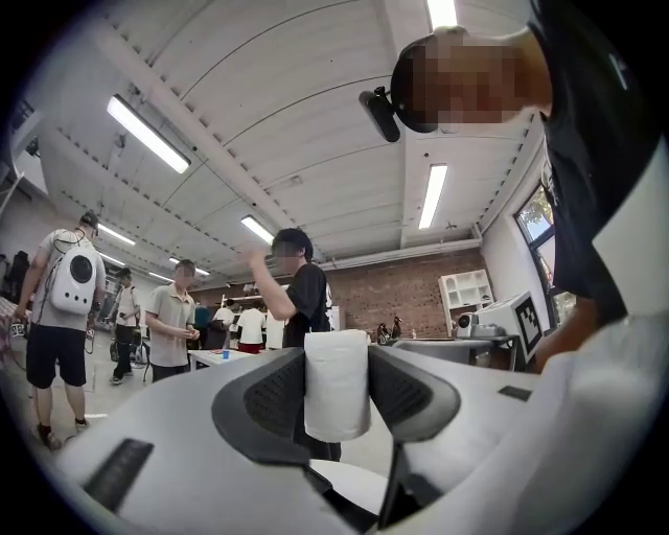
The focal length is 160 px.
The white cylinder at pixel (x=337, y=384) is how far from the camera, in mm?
Its depth is about 87 mm.
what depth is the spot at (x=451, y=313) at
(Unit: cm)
268.4 cm, roughly.
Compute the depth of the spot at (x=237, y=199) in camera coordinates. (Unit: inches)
85.2 in or so.
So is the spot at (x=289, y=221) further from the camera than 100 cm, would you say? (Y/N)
Y
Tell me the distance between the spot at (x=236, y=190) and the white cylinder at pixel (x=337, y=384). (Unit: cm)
274.6 cm
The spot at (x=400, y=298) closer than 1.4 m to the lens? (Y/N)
N
